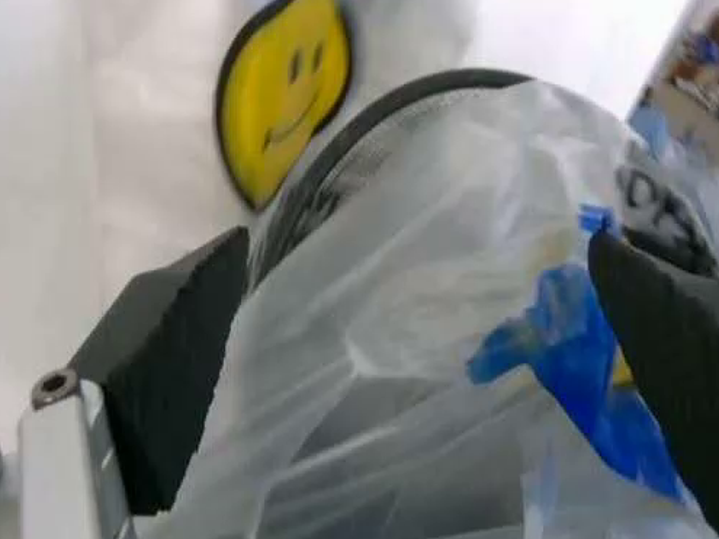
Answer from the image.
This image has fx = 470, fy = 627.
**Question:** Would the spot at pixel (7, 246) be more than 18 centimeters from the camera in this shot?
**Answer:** Yep.

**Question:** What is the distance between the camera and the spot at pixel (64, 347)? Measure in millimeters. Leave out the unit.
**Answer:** 400

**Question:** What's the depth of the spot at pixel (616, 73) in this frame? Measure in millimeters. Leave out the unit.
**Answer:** 563

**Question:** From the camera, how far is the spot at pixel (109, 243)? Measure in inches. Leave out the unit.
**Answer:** 12.3

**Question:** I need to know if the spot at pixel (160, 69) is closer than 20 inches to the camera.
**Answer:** Yep.

